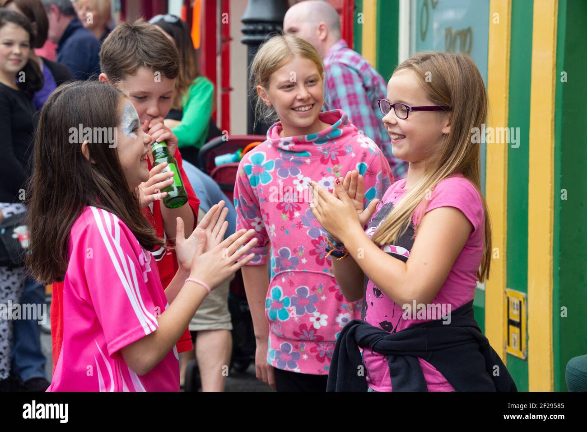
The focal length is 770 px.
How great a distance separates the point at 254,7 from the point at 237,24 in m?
5.48

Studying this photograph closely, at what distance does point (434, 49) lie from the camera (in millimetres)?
5395

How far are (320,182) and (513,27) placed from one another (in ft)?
5.40

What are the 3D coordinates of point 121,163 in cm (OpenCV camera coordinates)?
(-51, -16, 231)

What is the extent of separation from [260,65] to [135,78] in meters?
0.50

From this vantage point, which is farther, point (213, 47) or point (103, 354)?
point (213, 47)

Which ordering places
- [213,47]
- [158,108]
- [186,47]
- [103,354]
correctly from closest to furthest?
[103,354], [158,108], [186,47], [213,47]

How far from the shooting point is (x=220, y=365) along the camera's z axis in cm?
470

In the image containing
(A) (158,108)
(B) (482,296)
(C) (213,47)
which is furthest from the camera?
(C) (213,47)

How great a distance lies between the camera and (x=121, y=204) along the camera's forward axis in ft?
7.30

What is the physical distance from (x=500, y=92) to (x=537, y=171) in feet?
1.89

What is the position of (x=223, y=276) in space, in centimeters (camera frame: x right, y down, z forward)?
(-20, 17, 222)

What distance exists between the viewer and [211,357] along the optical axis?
15.4 feet

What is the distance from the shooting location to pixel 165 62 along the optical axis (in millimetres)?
3049

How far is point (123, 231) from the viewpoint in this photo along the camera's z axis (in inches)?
83.0

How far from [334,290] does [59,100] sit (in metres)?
1.19

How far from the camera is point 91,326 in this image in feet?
6.89

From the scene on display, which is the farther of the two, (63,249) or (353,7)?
(353,7)

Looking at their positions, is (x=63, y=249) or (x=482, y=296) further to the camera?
(x=482, y=296)

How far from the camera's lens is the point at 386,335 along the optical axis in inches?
87.3

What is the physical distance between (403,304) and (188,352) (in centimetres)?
331

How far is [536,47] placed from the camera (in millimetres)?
3568

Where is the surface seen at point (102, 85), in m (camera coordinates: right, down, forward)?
(-0.58, -0.39, 2.33)
